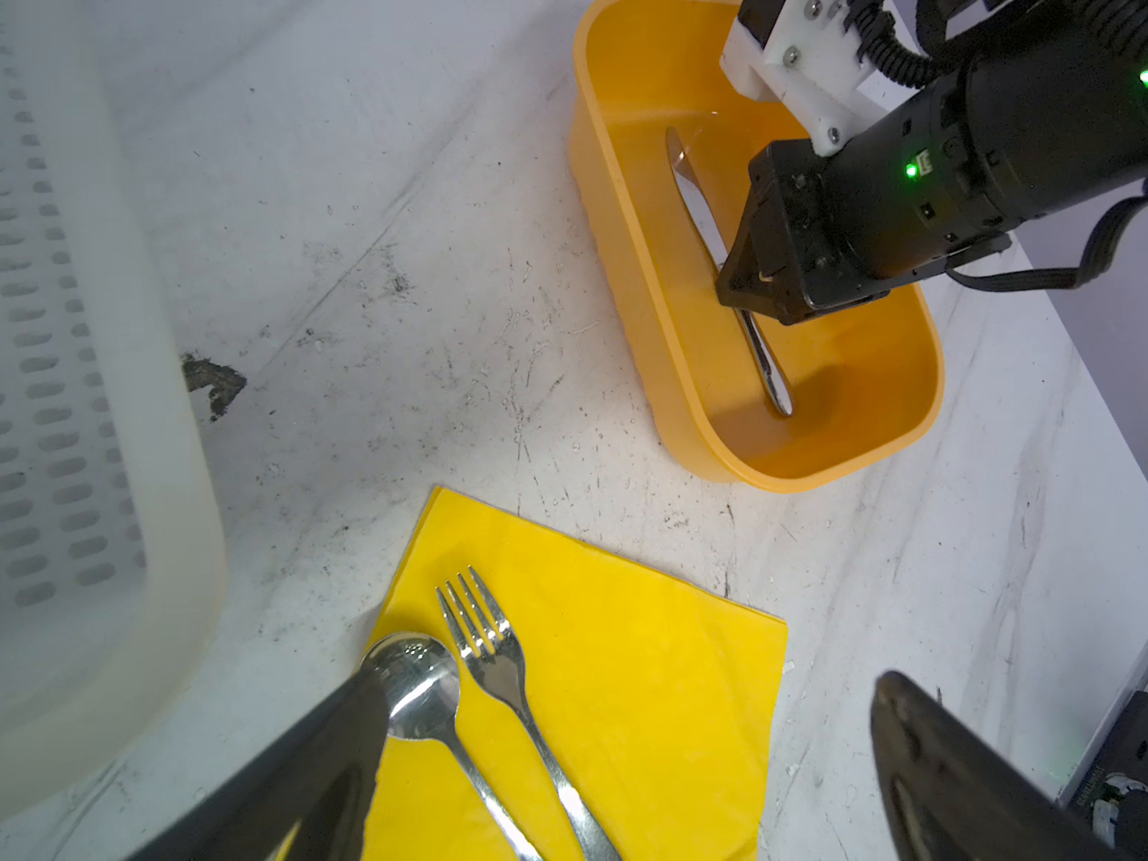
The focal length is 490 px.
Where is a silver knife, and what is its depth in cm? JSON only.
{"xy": [687, 184], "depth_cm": 30.4}
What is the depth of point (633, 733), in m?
0.229
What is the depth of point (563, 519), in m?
0.241
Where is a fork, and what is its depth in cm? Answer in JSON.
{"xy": [491, 653], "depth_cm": 21.4}
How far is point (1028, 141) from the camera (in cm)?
13.9
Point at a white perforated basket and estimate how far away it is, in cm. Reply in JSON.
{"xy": [90, 527], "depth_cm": 17.4}
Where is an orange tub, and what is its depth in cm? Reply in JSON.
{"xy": [859, 360], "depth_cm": 30.7}
